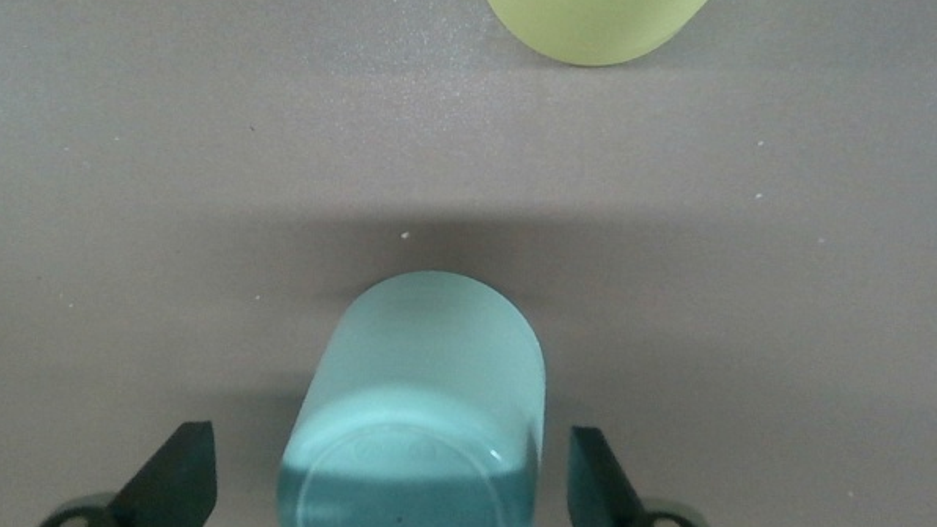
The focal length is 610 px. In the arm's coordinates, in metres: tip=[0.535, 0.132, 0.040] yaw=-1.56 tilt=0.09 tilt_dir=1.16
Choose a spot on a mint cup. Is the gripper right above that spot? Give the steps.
Mint cup: at (412, 455)
Spot straight below the gripper: (397, 442)
Error right in the picture ≈ 0.009 m
Error up in the picture ≈ 0.015 m, ignoring height (the point only appears below the landing spot because of the viewpoint)
Picture right, in the arm's axes = (cos(yaw), sin(yaw)) = (cos(-1.56), sin(-1.56)) = (0.011, -1.000)
Picture up, in the arm's axes = (-sin(yaw), cos(yaw)) = (1.000, 0.011)
Move = error right * picture right + error up * picture up = 0.009 * (0.011, -1.000) + 0.015 * (1.000, 0.011) = (0.015, -0.009) m
New position = tip + move = (0.535, 0.132) + (0.015, -0.009) = (0.550, 0.123) m
Distance to move = sqrt(0.015^2 + (-0.009)^2) = 0.017 m
Lined up (within 0.02 m)? 0.017 < 0.02, so yes
